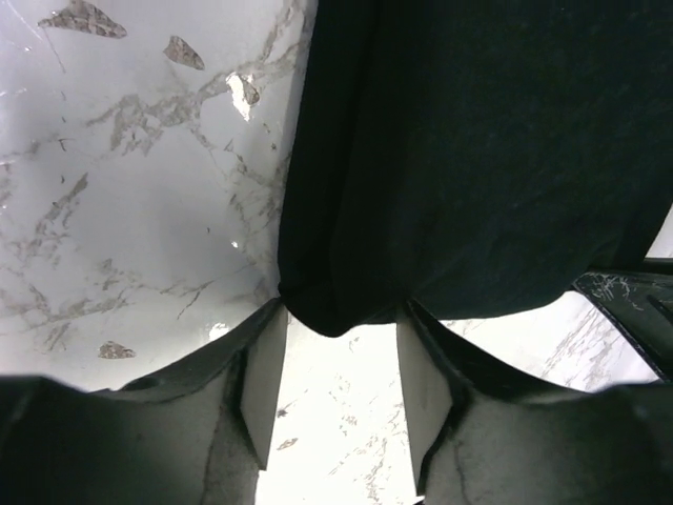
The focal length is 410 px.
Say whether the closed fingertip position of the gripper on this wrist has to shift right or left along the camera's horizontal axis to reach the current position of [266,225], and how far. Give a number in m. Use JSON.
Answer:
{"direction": "left", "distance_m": 0.023}

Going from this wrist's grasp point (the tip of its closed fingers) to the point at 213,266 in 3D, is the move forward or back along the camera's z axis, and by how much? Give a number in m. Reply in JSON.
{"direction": "back", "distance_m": 0.019}

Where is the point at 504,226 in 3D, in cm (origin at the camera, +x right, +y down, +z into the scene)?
(7.2, -1.2, 18.3)

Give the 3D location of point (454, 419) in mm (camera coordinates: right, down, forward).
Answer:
(20, 29, 72)

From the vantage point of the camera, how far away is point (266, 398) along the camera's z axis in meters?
0.12

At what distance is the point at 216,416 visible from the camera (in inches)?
2.82

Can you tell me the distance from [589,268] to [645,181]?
0.180 ft

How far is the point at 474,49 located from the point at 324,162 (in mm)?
58

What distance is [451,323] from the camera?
0.22m

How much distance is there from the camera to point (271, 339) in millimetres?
125

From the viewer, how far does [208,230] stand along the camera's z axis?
0.12 metres

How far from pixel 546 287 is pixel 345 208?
0.500 feet

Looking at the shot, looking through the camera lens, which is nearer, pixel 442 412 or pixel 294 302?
pixel 442 412

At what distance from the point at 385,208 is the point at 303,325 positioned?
0.193 ft

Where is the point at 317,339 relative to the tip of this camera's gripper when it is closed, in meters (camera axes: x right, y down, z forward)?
(-0.009, 0.017, 0.022)

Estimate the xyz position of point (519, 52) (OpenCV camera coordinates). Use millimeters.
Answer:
(59, -68, 137)

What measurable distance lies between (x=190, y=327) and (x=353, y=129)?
3.29 inches

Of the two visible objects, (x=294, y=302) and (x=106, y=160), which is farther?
(x=294, y=302)

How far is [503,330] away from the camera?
252 millimetres

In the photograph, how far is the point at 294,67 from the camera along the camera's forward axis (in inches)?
4.39

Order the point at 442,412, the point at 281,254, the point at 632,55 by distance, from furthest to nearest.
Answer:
the point at 632,55
the point at 281,254
the point at 442,412

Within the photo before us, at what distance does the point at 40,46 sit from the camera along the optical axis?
0.08 m

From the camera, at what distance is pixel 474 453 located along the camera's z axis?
0.06 m

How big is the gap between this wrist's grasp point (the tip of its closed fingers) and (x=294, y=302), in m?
0.01

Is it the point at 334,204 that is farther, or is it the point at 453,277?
the point at 453,277

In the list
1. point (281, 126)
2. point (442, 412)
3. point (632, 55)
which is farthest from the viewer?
point (632, 55)

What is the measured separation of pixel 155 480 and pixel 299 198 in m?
0.09
